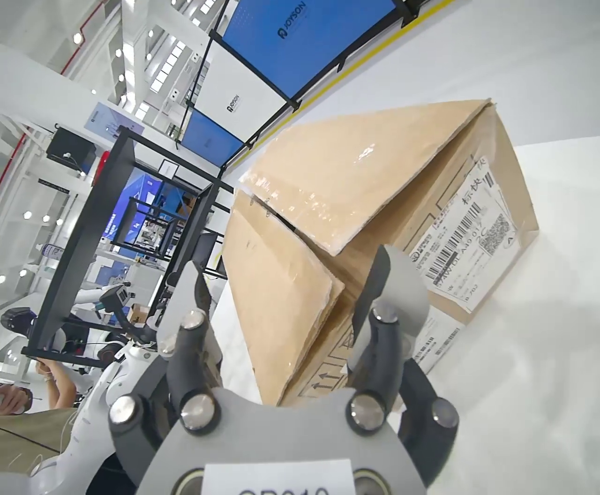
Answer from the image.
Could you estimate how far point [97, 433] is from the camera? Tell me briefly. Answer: 15.2 in, roughly.
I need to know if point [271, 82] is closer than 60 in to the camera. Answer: no
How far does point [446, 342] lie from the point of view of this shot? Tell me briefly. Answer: Somewhere near 8.7 in.
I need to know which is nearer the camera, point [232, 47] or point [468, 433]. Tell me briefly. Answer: Should be point [468, 433].
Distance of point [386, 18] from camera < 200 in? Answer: yes
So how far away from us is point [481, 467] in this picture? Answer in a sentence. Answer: Point [481, 467] sits about 6.8 in away.
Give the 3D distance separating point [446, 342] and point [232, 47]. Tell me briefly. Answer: Close to 119.4 in.
